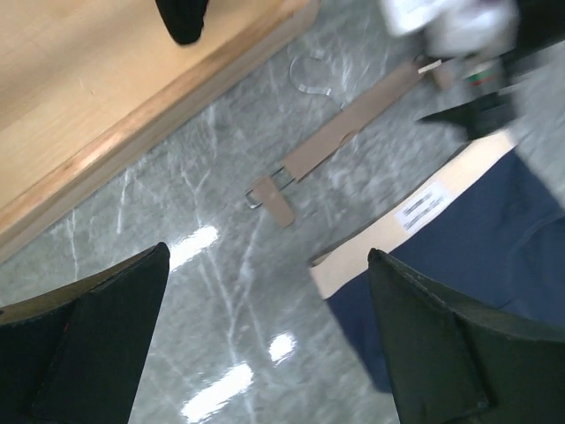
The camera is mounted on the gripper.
Operator: Would the label at <428, 203> go between two walls 1 cm apart?
Robot: no
Operator: Report the longest visible dimension of the label at <428, 203>. Report lengths in cm. Number only.
Robot: 6.4
